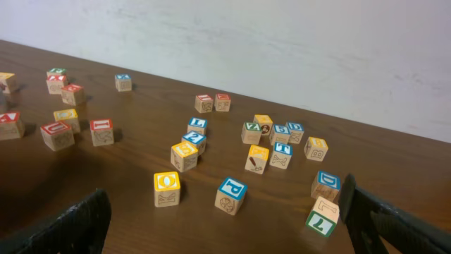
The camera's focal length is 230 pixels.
Which way, right or left, would I slide the gripper in a photo edit to move it toward the numbered cube near column 321, row 221? Right
To pan the camera from the numbered cube near column 321, row 221 toward the red-lettered cube near column 57, row 132, which way should it turn, right or left? Left
If tape were laid horizontally from the left edge of the picture, which would it reach using less tape, the block near column 230, row 192 or the red-lettered cube near column 57, row 132? The red-lettered cube
